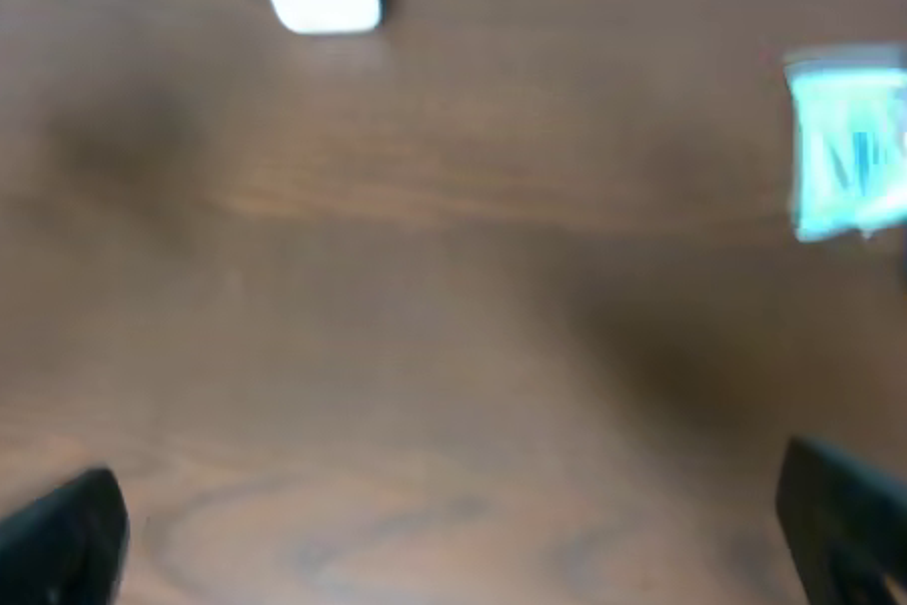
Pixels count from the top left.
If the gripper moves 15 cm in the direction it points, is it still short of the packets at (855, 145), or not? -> yes
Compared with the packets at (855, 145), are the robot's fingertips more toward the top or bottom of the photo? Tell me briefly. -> The robot's fingertips are closer to the bottom edge than the packets at (855, 145).
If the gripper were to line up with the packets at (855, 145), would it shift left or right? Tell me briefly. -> Right, I think.
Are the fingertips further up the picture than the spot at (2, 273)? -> No.
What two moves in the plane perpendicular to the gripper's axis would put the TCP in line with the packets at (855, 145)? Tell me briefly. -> You'd move 26.7 cm to the right and 2.9 cm down.
